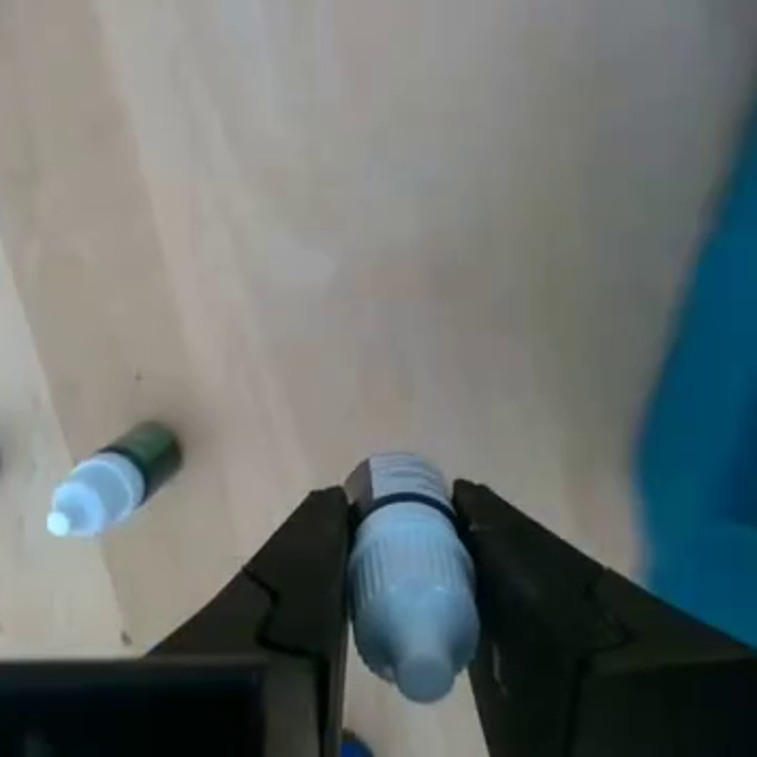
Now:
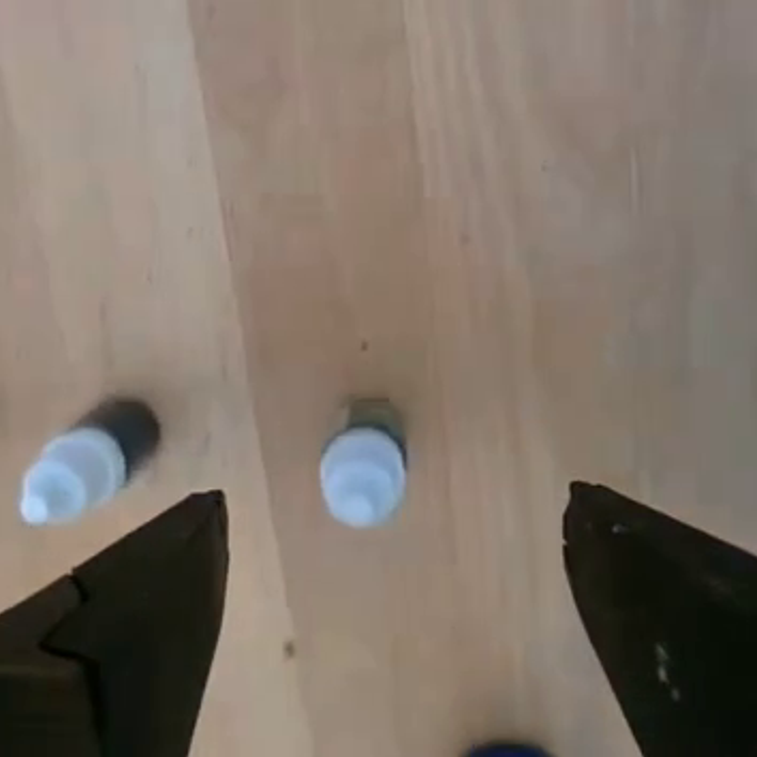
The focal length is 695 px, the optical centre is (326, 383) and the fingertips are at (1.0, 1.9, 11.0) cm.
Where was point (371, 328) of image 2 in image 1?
[142, 363]
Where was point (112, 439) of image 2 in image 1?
out of view
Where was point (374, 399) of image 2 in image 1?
[153, 419]
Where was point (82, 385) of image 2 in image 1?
out of view
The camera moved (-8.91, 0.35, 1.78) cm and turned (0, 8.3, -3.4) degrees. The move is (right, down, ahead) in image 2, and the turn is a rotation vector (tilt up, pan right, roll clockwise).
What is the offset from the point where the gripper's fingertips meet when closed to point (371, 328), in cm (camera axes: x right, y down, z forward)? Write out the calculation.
In image 1: (142, 363)
Lens distortion: small
Corrected for the turn = (142, 363) rotated by (0, -8.3, 3.4) degrees = (31, 347)
Parallax in x = 31 − 371 = -340 px
Pixels from centre = 31 − 326 = -295 px
Depth = (focal length × move right − pixels from centre × move ahead) / parallax = (695 × (-8.91) − (-295) × 1.78) / (-340) = (-6192.45 − (-525.1)) / (-340) = -5667.35 / (-340) = 16.7 cm
Right of the camera = (x − centre x) × depth / focal length = (371 − 326) × 16.7 / 695 = 1.1 cm
Down from the camera = (y − centre y) × depth / focal length = (328 − 383) × 16.7 / 695 = -1.3 cm
Offset = (right, down, depth) − fingertips = (1.1, -1.3, 16.7) − (1.0, 1.9, 11.0) = (0.1, -3.2, 5.7) cm
Between the fingers? no
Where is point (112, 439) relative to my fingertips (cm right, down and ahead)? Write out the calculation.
In image 1: out of view, so can't triangulate
Depth by eye ≈ 15.2 cm
Right of the camera = (x − centre x) × depth / focal length = (112 − 326) × 15.2 / 695 = -4.7 cm
Down from the camera = (y − centre y) × depth / focal length = (439 − 383) × 15.2 / 695 = 1.2 cm
Offset = (right, down, depth) − fingertips = (-4.7, 1.2, 15.2) − (1.0, 1.9, 11.0) = (-5.7, -0.7, 4.2) cm
Between the fingers? no
